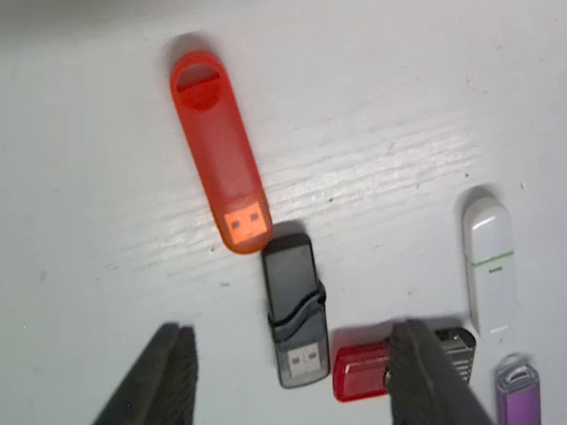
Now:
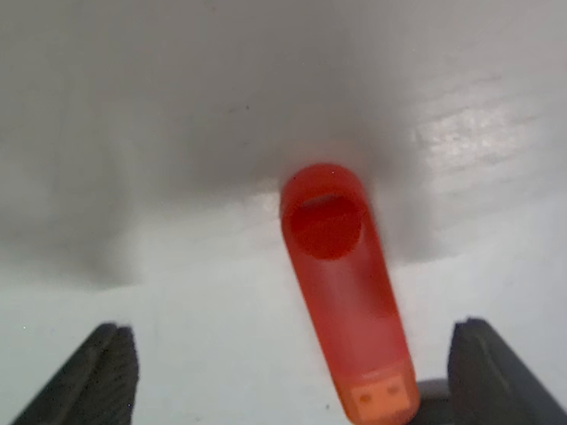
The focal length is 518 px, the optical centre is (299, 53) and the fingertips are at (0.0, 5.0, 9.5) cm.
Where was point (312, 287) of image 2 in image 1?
[195, 133]
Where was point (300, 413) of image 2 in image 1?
[191, 253]
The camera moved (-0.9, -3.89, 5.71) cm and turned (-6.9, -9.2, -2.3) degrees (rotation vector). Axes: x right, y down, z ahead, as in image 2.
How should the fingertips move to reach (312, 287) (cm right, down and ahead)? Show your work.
Match in image 1: (195, 133)
Lens distortion: small
With the camera's turn undone = (195, 133) rotated by (6.9, 9.2, 2.3) degrees = (278, 67)
Shift in y = 67 - 287 = -220 px
Pixels from centre = 67 - 53 = 14 px
Depth = (focal length × move down - pixels from centre × move ahead) / shift = (518 × (-3.89) - 14 × 5.71) / (-220) = (-2015.02 - 79.94) / (-220) = -2094.96 / (-220) = 9.5 cm
Right of the camera ≈ 0.2 cm
Down from the camera ≈ 4.1 cm
From the fingertips = (right, down, depth) - fingertips = (0.2, 4.1, 9.5) - (0.0, 5.0, 9.5) = (0.2, -0.9, 0.0) cm
Between the fingers? yes
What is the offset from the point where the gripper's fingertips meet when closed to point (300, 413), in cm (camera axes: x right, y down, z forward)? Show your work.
Match in image 1: (191, 253)
Lens distortion: small
With the camera's turn undone = (191, 253) rotated by (6.9, 9.2, 2.3) degrees = (272, 178)
Shift in y = 178 - 413 = -235 px
Pixels from centre = 178 - 53 = 125 px
Depth = (focal length × move down - pixels from centre × move ahead) / shift = (518 × (-3.89) - 125 × 5.71) / (-235) = (-2015.02 - 713.75) / (-235) = -2728.77 / (-235) = 11.6 cm
Right of the camera ≈ 0.0 cm
Down from the camera ≈ 7.6 cm
From the fingertips = (right, down, depth) - fingertips = (0.0, 7.6, 11.6) - (0.0, 5.0, 9.5) = (0.0, 2.6, 2.1) cm
Between the fingers? no
